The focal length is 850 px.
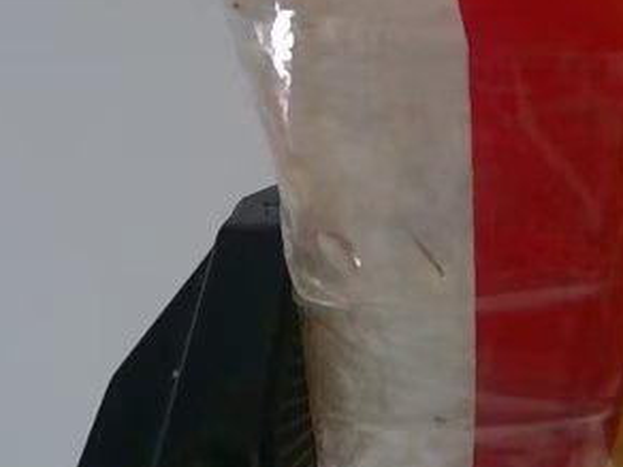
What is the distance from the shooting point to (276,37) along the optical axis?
0.063m

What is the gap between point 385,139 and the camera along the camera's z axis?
2.41 inches

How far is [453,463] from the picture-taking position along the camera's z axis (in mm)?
76

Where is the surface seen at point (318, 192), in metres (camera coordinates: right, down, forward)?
(0.001, -0.003, 0.066)

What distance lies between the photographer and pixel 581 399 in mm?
69

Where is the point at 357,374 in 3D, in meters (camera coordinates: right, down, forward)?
(0.004, 0.012, 0.073)

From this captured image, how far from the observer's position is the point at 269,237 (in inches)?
2.96

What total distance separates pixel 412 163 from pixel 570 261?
0.045 ft

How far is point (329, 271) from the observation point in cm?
6.8

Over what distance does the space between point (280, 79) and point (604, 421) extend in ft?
0.128

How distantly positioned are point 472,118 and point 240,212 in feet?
0.095

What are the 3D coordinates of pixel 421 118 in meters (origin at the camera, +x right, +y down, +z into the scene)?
(0.008, -0.008, 0.059)

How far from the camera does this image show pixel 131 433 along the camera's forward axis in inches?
2.53

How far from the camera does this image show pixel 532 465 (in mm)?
74

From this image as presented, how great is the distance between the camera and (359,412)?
75 mm

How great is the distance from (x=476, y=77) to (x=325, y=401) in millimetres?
33
